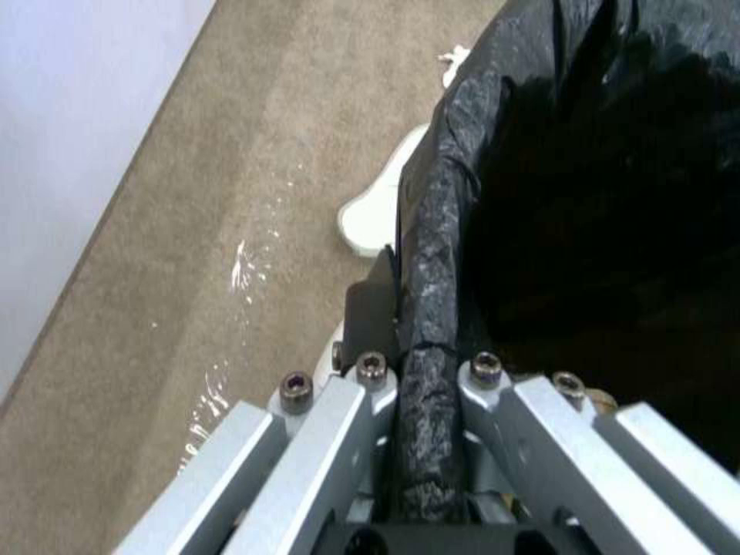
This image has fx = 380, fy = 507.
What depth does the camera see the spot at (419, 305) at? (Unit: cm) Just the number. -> 10.2
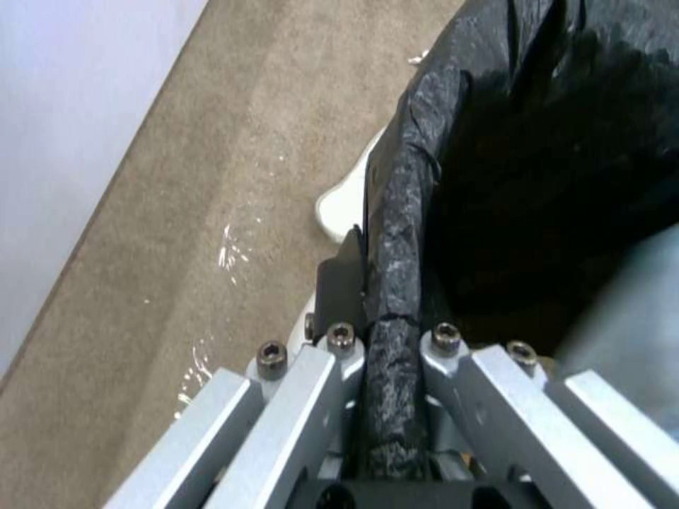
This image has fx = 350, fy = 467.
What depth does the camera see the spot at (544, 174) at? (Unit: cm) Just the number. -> 18.4
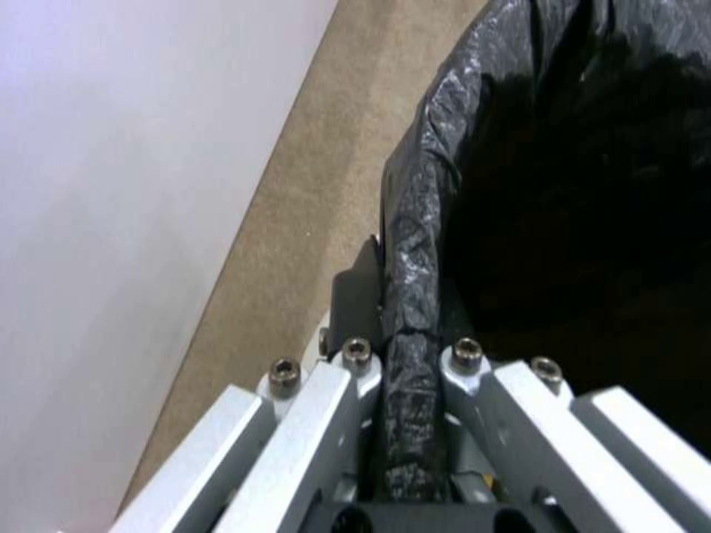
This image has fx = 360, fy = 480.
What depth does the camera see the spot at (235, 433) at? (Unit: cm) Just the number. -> 7.5
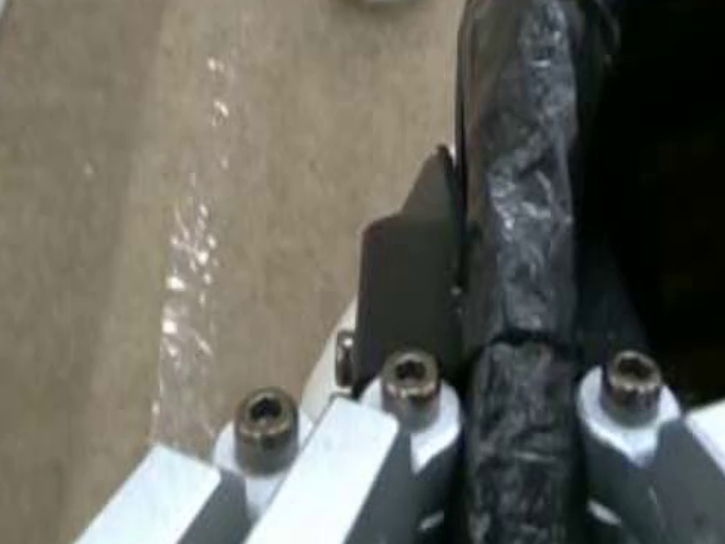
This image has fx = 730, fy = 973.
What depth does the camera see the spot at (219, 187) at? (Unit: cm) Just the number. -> 60.3
